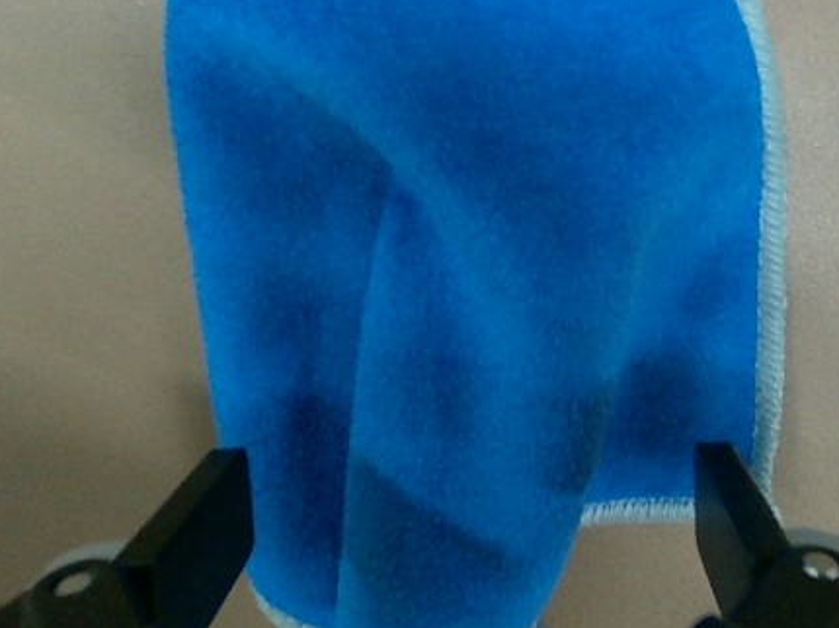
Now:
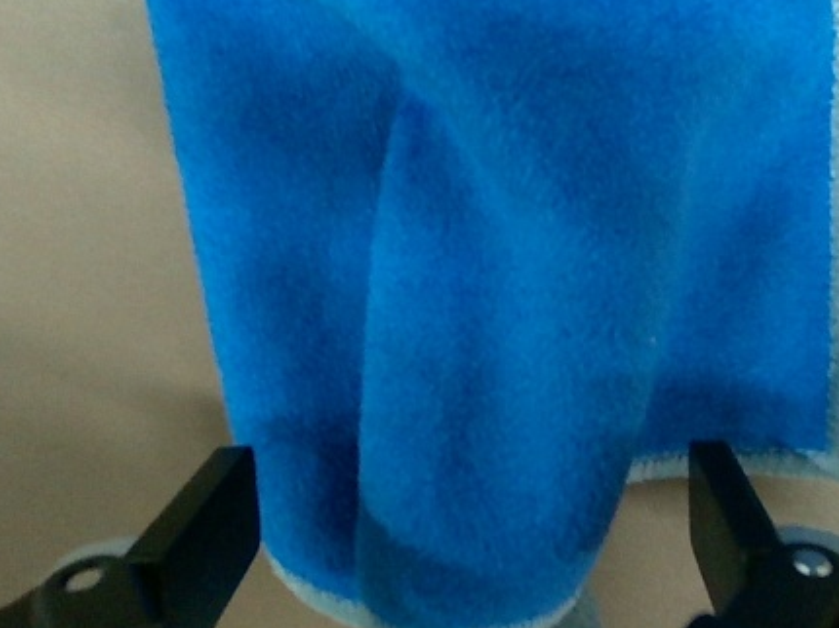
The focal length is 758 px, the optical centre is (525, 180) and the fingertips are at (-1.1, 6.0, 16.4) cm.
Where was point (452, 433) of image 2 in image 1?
[430, 486]
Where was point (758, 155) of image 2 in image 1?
[697, 246]
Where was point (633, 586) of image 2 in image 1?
[580, 619]
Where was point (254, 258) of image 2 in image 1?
[254, 323]
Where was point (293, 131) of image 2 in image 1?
[294, 212]
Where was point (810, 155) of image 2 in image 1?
[741, 247]
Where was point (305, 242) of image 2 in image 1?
[300, 310]
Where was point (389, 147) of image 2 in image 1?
[380, 232]
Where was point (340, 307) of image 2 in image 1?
[329, 366]
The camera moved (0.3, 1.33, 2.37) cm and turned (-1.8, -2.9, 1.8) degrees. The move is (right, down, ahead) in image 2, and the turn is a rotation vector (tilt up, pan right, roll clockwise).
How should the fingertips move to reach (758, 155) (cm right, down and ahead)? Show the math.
Same point in image 1: (697, 246)
Lens distortion: small
Corrected for the turn = (697, 246) rotated by (1.8, 2.9, -1.8) degrees = (739, 217)
Shift in y = 217 - 155 = 62 px
Pixels from centre = 217 - 180 = 37 px
Depth = (focal length · move down - pixels from centre · move ahead) / shift = (758 · 1.33 - 37 · 2.37) / 62 = (1008.14 - 87.69) / 62 = 920.45 / 62 = 14.8 cm
Right of the camera = (x - centre x) · depth / focal length = (758 - 525) · 14.8 / 758 = 4.5 cm
Down from the camera = (y - centre y) · depth / focal length = (155 - 180) · 14.8 / 758 = -0.5 cm
From the fingertips = (right, down, depth) - fingertips = (4.5, -0.5, 14.8) - (-1.1, 6.0, 16.4) = (5.6, -6.5, -1.6) cm
Between the fingers? no
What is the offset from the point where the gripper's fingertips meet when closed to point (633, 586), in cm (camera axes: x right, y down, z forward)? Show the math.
Same point in image 1: (580, 619)
Lens distortion: small
Corrected for the turn = (580, 619) rotated by (1.8, 2.9, -1.8) degrees = (631, 587)
Shift in x = 631 - 633 = -2 px, too small to triangulate
Depth ≈ 16.8 cm
Right of the camera = (x - centre x) · depth / focal length = (633 - 525) · 16.8 / 758 = 2.4 cm
Down from the camera = (y - centre y) · depth / focal length = (586 - 180) · 16.8 / 758 = 9.0 cm
From the fingertips = (right, down, depth) - fingertips = (2.4, 9.0, 16.8) - (-1.1, 6.0, 16.4) = (3.5, 3.0, 0.4) cm
Between the fingers? no
